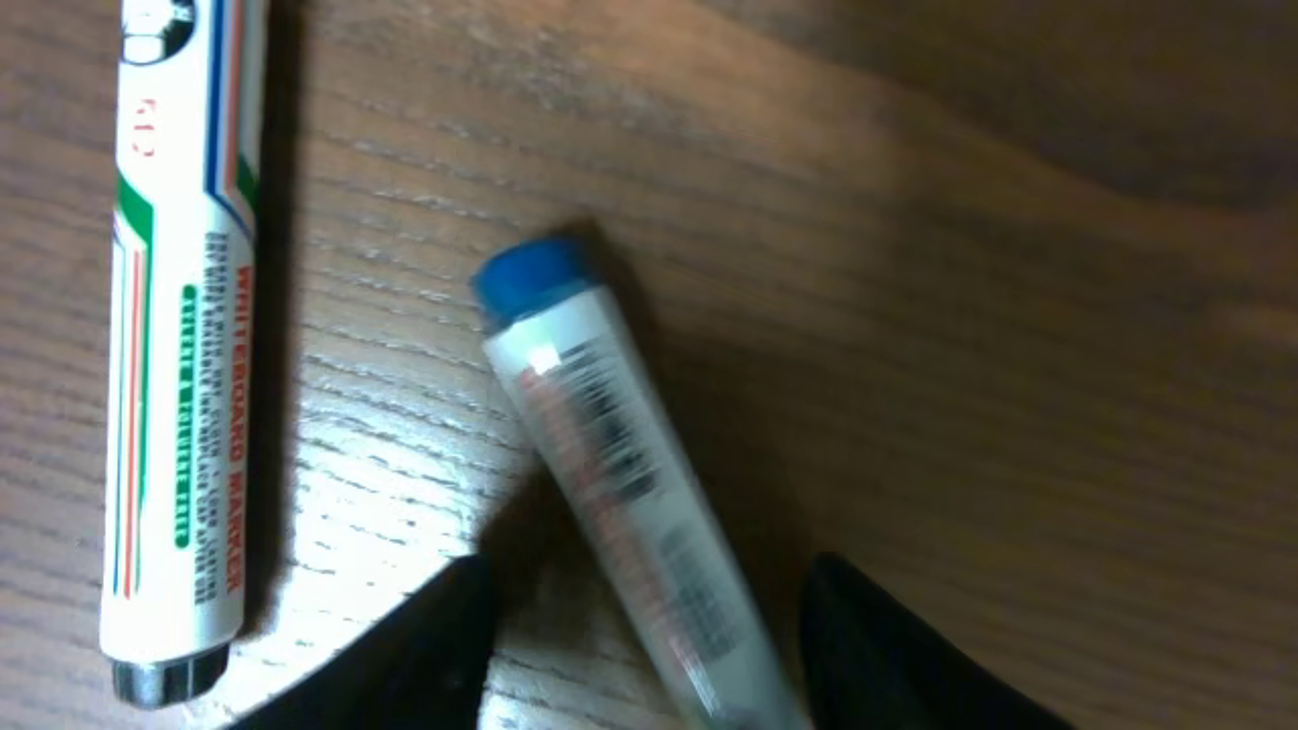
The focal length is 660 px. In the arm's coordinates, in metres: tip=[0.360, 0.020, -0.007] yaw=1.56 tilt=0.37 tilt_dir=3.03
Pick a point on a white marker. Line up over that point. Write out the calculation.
White marker: at (191, 63)
Where the gripper would land: (641, 603)
Gap right in the image: about -0.054 m
Gap up in the image: about 0.071 m
Image right, in the arm's axes = (cos(yaw), sin(yaw)) = (cos(1.56), sin(1.56)) = (0.011, 1.000)
Image up, in the arm's axes = (-sin(yaw), cos(yaw)) = (-1.000, 0.011)
Move = gap right * image right + gap up * image up = -0.054 * (0.011, 1.000) + 0.071 * (-1.000, 0.011) = (-0.072, -0.053) m
New position = tip + move = (0.360, 0.020) + (-0.072, -0.053) = (0.288, -0.033) m
Distance to move = sqrt((-0.072)^2 + (-0.053)^2) = 0.089 m
Lined up to begin with (within 0.02 m)? 0.089 >= 0.02, so no
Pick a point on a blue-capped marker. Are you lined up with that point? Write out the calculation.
Blue-capped marker: at (560, 351)
Where the gripper would land: (641, 603)
Gap right in the image: about -0.009 m
Gap up in the image: about 0.037 m
Image right, in the arm's axes = (cos(yaw), sin(yaw)) = (cos(1.56), sin(1.56)) = (0.011, 1.000)
Image up, in the arm's axes = (-sin(yaw), cos(yaw)) = (-1.000, 0.011)
Move = gap right * image right + gap up * image up = -0.009 * (0.011, 1.000) + 0.037 * (-1.000, 0.011) = (-0.037, -0.009) m
New position = tip + move = (0.360, 0.020) + (-0.037, -0.009) = (0.323, 0.011) m
Distance to move = sqrt((-0.037)^2 + (-0.009)^2) = 0.038 m
Lined up (within 0.02 m)? 0.038 >= 0.02, so no
